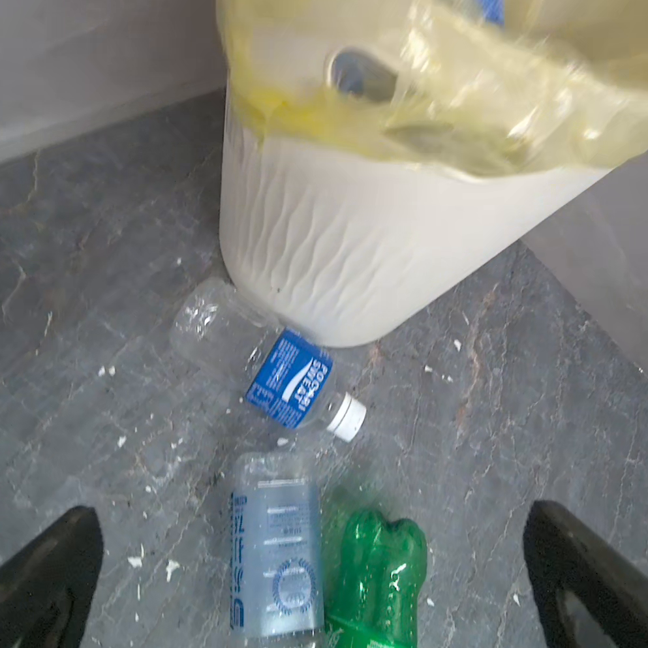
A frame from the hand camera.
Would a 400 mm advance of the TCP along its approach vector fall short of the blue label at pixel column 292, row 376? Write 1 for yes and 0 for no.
0
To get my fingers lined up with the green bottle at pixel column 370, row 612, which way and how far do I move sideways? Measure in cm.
right: 3.7
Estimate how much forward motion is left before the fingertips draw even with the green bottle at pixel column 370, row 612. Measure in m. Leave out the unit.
0.100
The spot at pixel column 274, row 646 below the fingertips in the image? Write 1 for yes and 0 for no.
1
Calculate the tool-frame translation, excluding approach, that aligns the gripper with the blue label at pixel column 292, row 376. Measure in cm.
left: 1.4, down: 11.4
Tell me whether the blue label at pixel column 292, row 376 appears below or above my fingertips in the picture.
above
